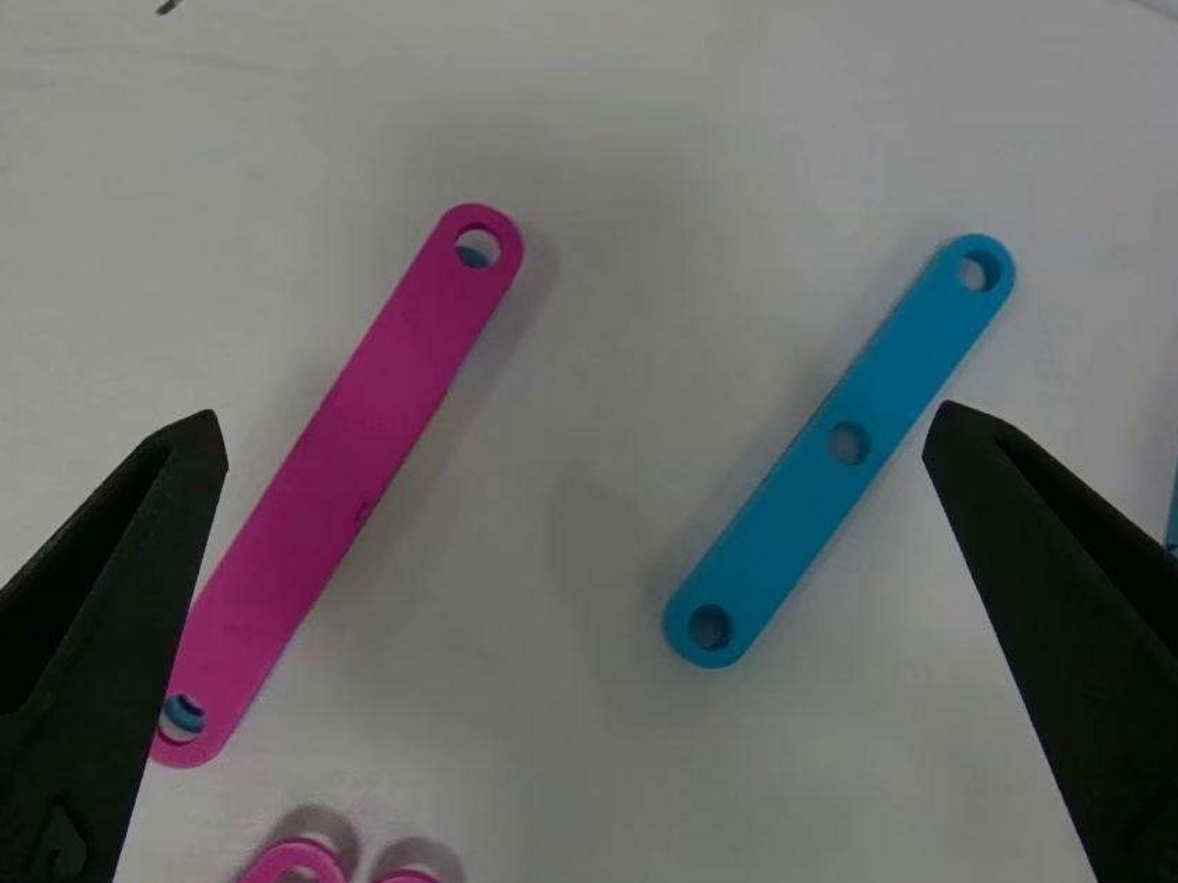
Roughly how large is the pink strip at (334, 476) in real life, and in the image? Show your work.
Actual span ≈ 13.1 cm
Opposite edges: (155, 759), (501, 214)
Span in the image = √((501 - 155)² + (759 - 214)²) = 646 px
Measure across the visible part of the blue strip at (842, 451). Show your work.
Actual span ≈ 1.9 cm
Opposite edges: (806, 424), (876, 476)
Span in the image = √((876 - 806)² + (476 - 424)²) = 87 px
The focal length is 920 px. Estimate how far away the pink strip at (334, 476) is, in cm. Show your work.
Distance = focal length × actual span / span in the image = 920 × 13.1 / 646 = 18.7 cm
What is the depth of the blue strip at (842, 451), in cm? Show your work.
Distance = focal length × actual span / span in the image = 920 × 1.9 / 87 = 20.1 cm
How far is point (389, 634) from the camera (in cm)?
19.5
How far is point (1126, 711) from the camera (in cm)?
8.7
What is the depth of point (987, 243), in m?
0.207
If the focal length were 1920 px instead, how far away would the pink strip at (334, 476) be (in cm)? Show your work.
Distance = focal length × actual span / span in the image = 1920 × 13.1 / 646 = 38.9 cm
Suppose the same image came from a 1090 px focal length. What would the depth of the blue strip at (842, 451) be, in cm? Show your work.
Distance = focal length × actual span / span in the image = 1090 × 1.9 / 87 = 23.8 cm
